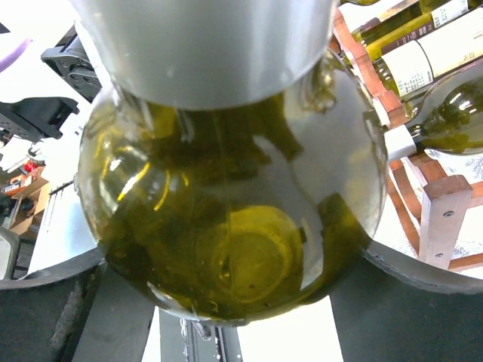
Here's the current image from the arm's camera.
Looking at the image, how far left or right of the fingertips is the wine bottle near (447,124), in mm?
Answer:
172 mm to the right, roughly.
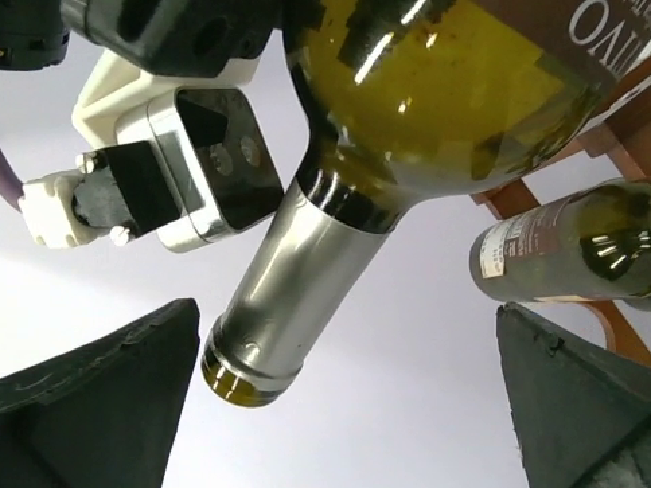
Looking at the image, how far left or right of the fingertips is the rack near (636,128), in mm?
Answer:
144 mm to the right, roughly.
